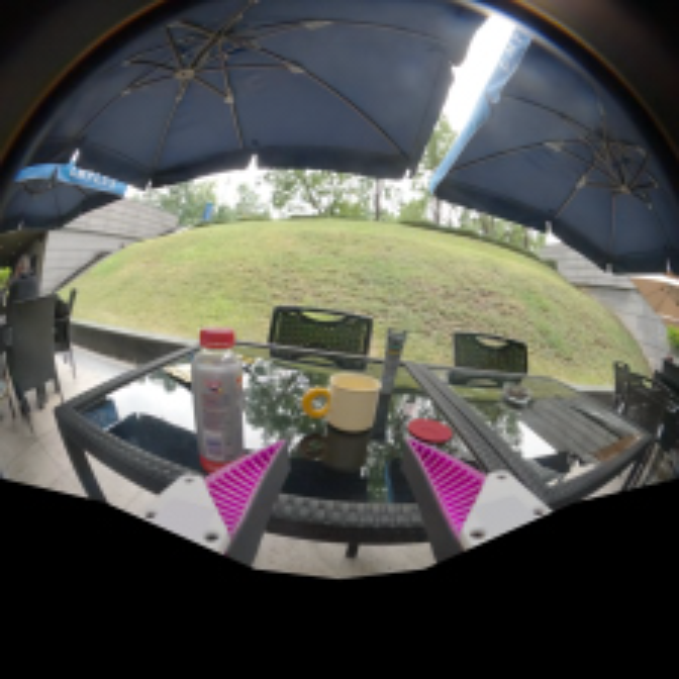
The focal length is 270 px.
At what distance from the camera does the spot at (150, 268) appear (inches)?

153.3 inches

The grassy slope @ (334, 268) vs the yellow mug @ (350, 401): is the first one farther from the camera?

yes

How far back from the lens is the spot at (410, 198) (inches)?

170.6 inches

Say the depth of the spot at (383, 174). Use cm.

167.0 centimeters

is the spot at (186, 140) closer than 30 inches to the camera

no

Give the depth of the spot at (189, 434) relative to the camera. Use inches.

13.4 inches

